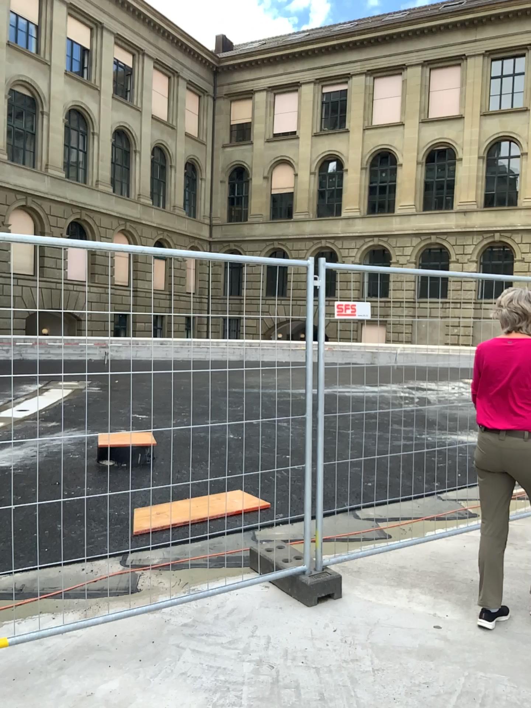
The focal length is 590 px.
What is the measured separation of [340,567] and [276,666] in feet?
3.94

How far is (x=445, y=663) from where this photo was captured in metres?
2.76

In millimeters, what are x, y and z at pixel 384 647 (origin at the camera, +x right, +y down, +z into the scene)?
(579, 1451, 2898)

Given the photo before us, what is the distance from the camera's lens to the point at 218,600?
3.37 m

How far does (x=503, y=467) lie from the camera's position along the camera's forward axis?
3.07 m

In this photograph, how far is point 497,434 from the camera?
3.11 metres

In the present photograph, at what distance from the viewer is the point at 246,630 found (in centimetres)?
305

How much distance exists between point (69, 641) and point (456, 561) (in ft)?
8.11

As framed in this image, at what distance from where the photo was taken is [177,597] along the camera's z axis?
3.36m

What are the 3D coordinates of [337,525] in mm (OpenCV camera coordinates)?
(553, 1355, 4605)

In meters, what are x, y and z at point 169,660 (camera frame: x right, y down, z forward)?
(-0.46, 1.45, 2.76)

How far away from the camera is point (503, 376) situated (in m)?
3.08

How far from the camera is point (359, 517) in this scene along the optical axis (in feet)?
15.7

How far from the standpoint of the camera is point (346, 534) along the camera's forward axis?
4453 millimetres
